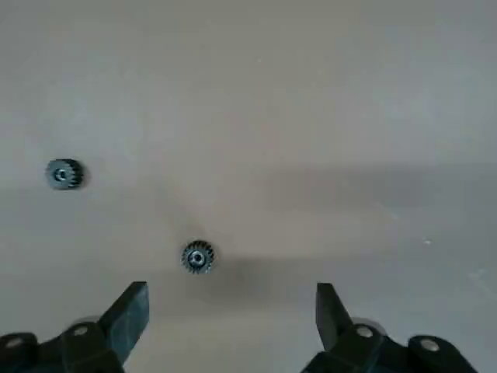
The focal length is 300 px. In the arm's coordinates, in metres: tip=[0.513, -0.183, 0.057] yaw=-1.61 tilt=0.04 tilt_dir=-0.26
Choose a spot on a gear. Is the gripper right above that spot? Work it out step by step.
Gear: pixel (197, 258)
Where the gripper would land: (239, 253)
Error right in the picture ~ -0.029 m
Error up in the picture ~ -0.001 m
Picture right, in the arm's axes = (cos(yaw), sin(yaw)) = (cos(-1.61), sin(-1.61)) = (-0.039, -0.999)
Picture up, in the arm's axes = (-sin(yaw), cos(yaw)) = (0.999, -0.039)
Move = error right * picture right + error up * picture up = -0.029 * (-0.039, -0.999) + (-0.001) * (0.999, -0.039) = (0.000, 0.029) m
New position = tip + move = (0.513, -0.183) + (0.000, 0.029) = (0.513, -0.154) m
Length of the move = sqrt(0.000**2 + 0.029**2) = 0.029 m
Lined up (within 0.02 m)? 0.029 >= 0.02, so no
